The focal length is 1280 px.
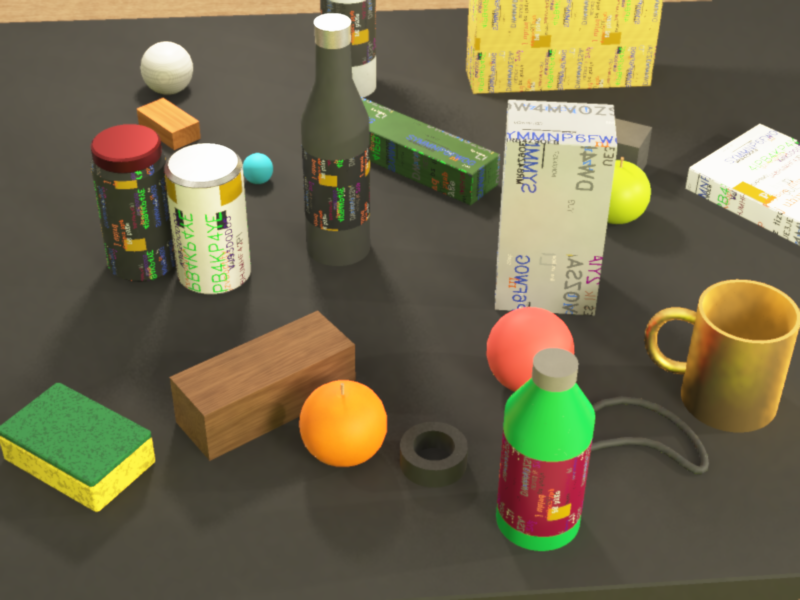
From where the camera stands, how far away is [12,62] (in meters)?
1.47

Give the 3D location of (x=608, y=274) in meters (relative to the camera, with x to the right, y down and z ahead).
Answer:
(0.191, -0.023, 1.170)

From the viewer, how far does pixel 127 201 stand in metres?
1.09

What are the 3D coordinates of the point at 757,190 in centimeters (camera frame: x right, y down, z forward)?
(34.7, -10.6, 123.7)

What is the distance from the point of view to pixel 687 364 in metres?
1.02

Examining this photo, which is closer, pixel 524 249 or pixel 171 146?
pixel 524 249

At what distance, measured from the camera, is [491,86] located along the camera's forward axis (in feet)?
4.67

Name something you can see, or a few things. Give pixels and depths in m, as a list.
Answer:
- sponge (77,446): 0.948 m

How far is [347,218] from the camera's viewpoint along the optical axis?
1.15 meters

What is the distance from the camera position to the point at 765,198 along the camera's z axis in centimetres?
122.6

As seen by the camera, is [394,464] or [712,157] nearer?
[394,464]

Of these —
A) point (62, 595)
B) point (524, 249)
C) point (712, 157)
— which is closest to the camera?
point (62, 595)

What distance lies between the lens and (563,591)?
2.921 ft

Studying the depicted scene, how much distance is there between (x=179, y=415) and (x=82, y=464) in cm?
9.5

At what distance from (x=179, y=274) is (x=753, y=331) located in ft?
1.64

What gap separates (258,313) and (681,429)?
14.81 inches

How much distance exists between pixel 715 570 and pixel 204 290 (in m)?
0.50

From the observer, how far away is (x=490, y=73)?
1.41 m
